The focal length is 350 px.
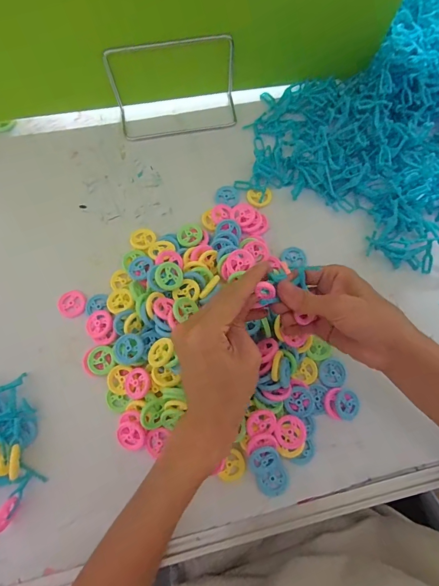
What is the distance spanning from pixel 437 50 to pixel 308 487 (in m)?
0.506

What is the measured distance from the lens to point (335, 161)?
1.331 feet

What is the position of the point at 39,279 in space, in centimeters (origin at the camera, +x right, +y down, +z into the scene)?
(-21.1, -1.6, 40.4)

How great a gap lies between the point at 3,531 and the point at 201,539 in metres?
0.181

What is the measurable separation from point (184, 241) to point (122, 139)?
173mm

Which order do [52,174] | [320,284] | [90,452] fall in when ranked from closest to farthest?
[320,284] → [90,452] → [52,174]

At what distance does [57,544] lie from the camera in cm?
33.1

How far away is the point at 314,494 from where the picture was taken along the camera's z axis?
0.329 m

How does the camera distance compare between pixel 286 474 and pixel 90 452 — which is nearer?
pixel 286 474

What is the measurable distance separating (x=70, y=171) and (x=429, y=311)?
0.457 meters

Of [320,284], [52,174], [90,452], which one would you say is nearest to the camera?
[320,284]

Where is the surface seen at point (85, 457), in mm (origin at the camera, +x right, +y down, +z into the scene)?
(-150, 184, 388)

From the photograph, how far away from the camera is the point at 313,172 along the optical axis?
0.412 meters

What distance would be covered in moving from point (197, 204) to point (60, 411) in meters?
0.282

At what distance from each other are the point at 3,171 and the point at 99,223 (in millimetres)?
146

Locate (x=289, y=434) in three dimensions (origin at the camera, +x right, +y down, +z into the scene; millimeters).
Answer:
(68, 136, 332)

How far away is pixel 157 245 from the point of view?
0.389 metres

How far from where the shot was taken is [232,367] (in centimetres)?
25.5

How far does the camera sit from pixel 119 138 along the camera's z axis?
449 mm

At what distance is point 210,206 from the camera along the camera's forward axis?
41.8 centimetres

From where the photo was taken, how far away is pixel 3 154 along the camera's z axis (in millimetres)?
442

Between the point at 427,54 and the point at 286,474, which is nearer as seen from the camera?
the point at 286,474

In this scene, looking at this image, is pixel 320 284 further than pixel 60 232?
No
